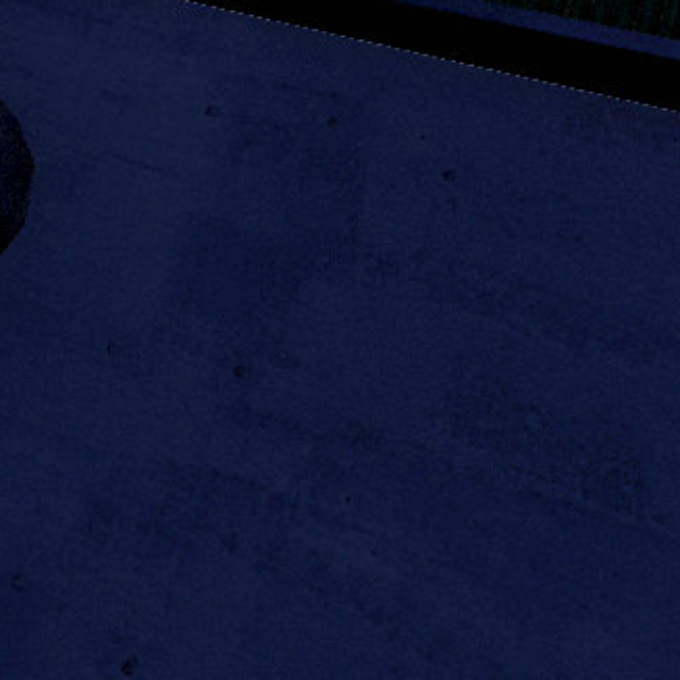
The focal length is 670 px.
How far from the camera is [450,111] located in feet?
8.53

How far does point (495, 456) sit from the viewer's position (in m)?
2.37

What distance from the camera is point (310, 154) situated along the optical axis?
2562mm

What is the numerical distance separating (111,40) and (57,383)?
1.49 metres

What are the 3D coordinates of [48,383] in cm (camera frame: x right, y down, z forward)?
(-110, 16, 238)

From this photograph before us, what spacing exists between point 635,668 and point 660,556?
336 mm

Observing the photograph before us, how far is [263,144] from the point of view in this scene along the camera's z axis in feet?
8.43

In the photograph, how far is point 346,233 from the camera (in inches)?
98.6

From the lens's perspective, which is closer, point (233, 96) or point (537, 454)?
point (537, 454)

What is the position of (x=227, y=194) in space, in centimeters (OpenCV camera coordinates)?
(-44, -58, 253)

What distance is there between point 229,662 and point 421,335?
1.26 m

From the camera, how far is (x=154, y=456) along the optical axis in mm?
2343

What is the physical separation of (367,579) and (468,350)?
2.74ft

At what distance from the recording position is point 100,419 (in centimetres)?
236

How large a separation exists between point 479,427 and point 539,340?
1.21ft

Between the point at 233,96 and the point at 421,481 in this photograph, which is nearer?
the point at 421,481

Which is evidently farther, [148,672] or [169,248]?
[169,248]

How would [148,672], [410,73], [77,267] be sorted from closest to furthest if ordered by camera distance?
1. [148,672]
2. [77,267]
3. [410,73]

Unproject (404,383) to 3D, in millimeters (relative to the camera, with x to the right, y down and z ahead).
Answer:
(205, 140, 2407)

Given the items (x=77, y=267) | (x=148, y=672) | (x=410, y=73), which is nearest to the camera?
(x=148, y=672)

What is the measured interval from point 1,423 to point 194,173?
1.21 m

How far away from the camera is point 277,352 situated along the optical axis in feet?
7.94

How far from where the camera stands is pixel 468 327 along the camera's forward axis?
2447mm
